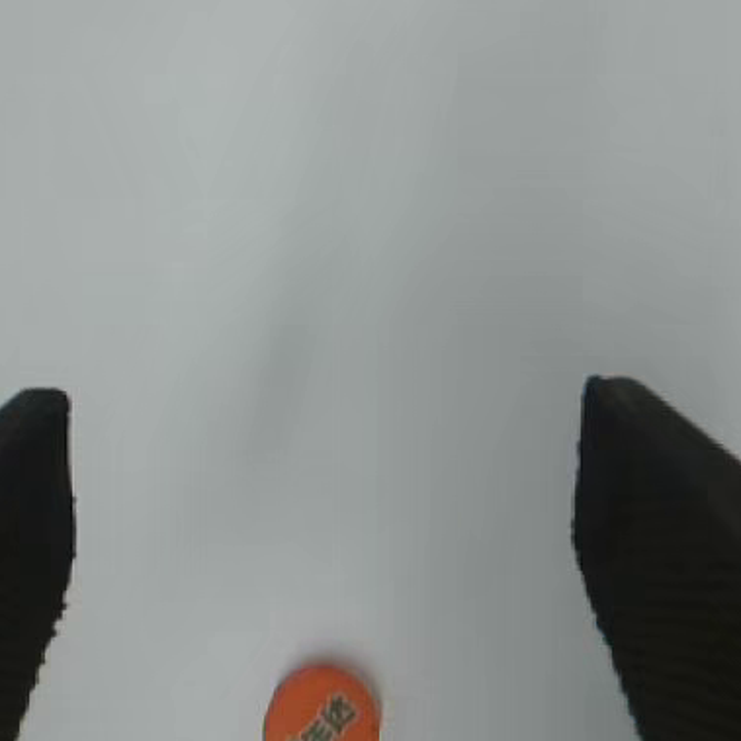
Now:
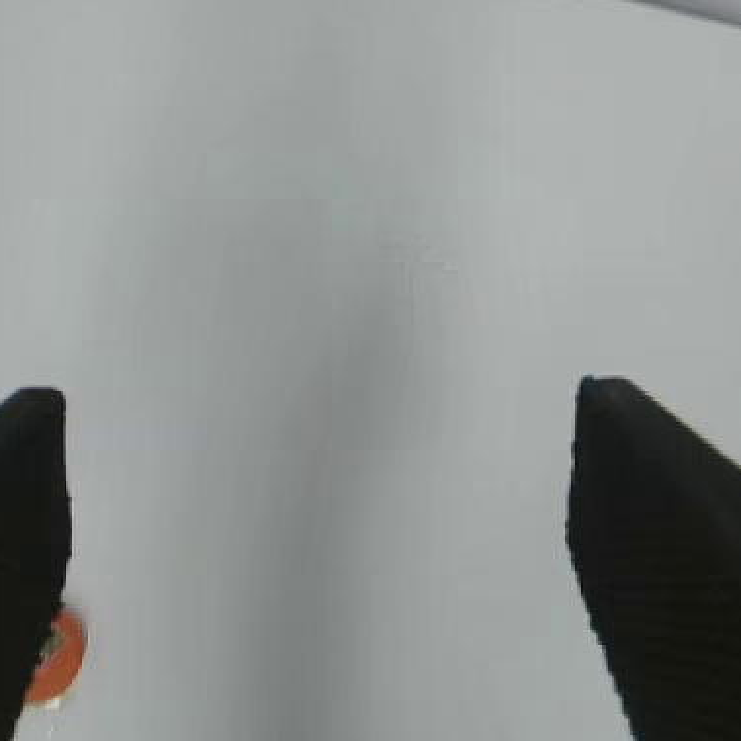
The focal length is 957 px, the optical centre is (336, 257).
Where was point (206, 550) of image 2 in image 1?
[500, 512]
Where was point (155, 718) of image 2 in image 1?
[455, 736]
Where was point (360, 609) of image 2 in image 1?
hidden
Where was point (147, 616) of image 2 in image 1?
[432, 599]
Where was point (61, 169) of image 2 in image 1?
[278, 54]
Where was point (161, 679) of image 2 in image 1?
[458, 683]
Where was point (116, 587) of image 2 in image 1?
[388, 560]
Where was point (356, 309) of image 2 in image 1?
[669, 192]
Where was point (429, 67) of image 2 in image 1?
out of view
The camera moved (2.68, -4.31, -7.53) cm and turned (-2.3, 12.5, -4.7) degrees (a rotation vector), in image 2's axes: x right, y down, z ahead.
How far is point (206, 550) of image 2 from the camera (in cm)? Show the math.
In image 1: (500, 512)
Lens distortion: small
Without the rotation = (500, 512) rotated by (2.3, -12.5, 4.7) degrees = (270, 472)
Parallax in y = 472 - 550 = -78 px
Pixels from centre = 472 - 257 = 215 px
Depth = (focal length * move down - pixels from centre * move ahead) / parallax = (957 * (-4.31) - 215 * (-7.53)) / (-78) = (-4124.67 - (-1618.95)) / (-78) = -2505.72 / (-78) = 32.1 cm
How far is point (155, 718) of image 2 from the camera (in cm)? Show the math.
In image 1: (455, 736)
Lens distortion: small
Without the rotation = (455, 736) rotated by (2.3, -12.5, 4.7) degrees = (208, 689)
Parallax in x = 208 - 155 = 53 px
Pixels from centre = 208 - 336 = -128 px
Depth = (focal length * move right - pixels from centre * move ahead) / parallax = (957 * 2.68 - (-128) * (-7.53)) / 53 = (2564.76 - 963.84) / 53 = 1600.92 / 53 = 30.2 cm
